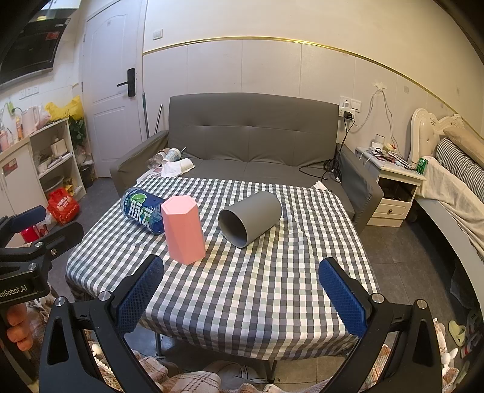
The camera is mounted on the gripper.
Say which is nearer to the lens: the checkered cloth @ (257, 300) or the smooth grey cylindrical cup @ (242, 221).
The checkered cloth is closest.
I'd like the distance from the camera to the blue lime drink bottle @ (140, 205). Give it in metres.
The blue lime drink bottle @ (140, 205) sits about 0.307 metres away.
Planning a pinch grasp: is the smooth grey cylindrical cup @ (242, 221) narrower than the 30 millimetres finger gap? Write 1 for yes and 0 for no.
0
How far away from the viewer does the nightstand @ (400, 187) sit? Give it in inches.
Estimated at 41.6 inches.
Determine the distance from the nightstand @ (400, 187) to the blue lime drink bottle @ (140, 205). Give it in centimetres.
Looks like 161.0 centimetres.
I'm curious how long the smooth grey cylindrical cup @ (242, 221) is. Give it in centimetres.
I make the smooth grey cylindrical cup @ (242, 221) about 11.7 centimetres.
